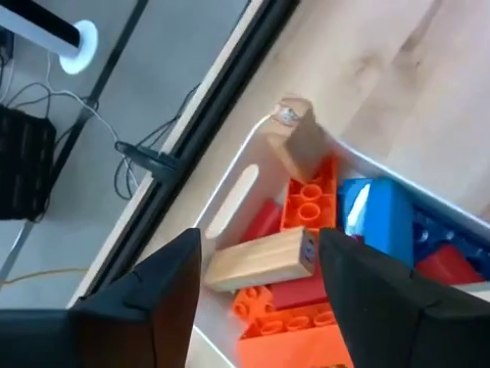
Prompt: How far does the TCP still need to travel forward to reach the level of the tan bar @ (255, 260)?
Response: 7.6 centimetres

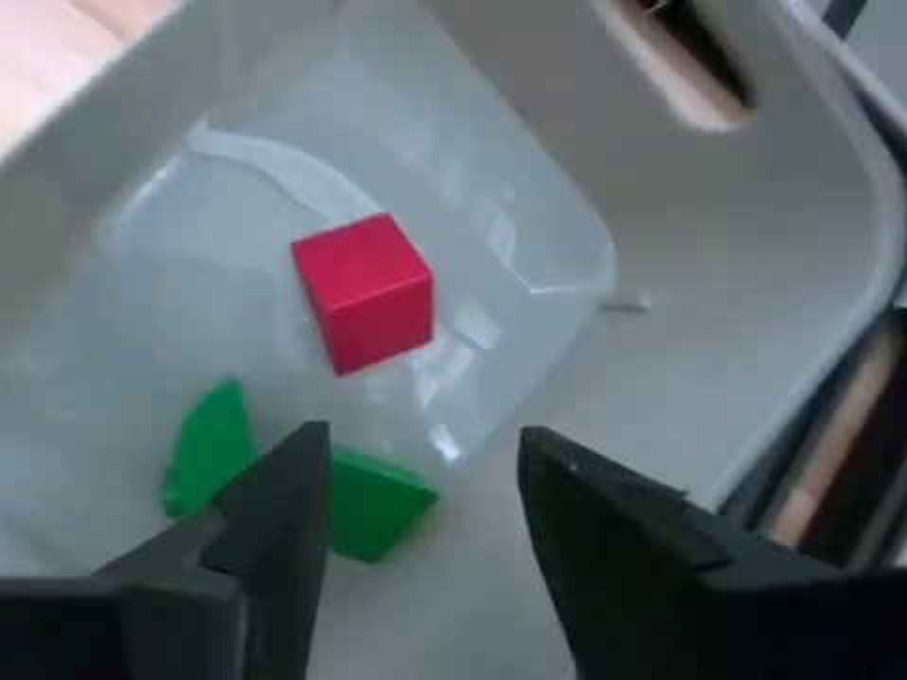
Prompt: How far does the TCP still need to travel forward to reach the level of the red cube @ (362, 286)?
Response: 5.8 centimetres

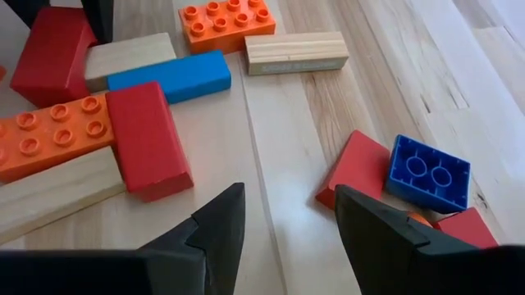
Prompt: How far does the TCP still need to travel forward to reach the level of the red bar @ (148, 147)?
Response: 3.3 centimetres

